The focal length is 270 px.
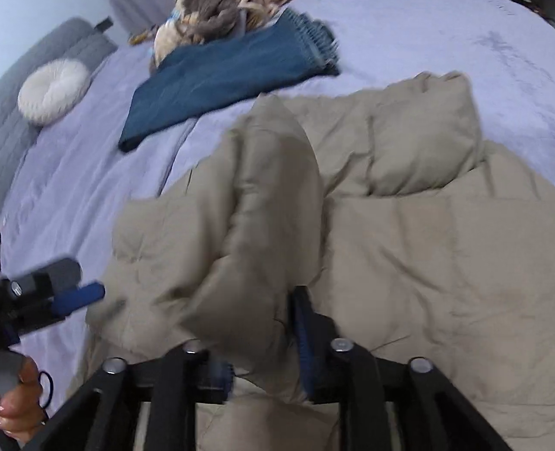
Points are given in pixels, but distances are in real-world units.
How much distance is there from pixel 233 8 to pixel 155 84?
0.251m

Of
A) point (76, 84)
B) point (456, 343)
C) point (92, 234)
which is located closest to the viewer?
point (456, 343)

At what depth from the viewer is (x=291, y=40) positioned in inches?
15.12

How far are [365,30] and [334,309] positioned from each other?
20.66 inches

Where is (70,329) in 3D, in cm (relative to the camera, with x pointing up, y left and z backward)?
(-14.4, 28.4, -26.5)

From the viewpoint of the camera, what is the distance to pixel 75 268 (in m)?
0.110

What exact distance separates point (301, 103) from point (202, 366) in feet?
0.840

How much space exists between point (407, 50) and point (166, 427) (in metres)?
0.514

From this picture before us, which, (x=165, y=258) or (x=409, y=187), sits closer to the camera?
(x=409, y=187)

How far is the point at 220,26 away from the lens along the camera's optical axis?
454mm

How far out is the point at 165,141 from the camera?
0.394m

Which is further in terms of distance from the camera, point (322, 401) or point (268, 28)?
point (268, 28)

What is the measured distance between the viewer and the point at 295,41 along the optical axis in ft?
1.246

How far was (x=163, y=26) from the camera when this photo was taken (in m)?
0.483

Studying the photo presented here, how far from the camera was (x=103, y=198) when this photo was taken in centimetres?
37.6

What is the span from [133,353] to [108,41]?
5.583ft

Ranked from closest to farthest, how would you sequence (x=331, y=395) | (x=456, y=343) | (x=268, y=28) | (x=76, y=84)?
(x=331, y=395), (x=456, y=343), (x=268, y=28), (x=76, y=84)

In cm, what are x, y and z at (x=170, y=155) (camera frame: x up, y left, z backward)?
(10.7, 16.1, -37.3)

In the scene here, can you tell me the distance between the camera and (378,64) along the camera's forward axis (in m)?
0.336

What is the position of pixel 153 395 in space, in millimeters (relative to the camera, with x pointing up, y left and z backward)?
(-46, 33, -55)

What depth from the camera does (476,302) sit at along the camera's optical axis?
13.7cm

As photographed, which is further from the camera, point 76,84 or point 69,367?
point 76,84

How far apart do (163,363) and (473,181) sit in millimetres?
225
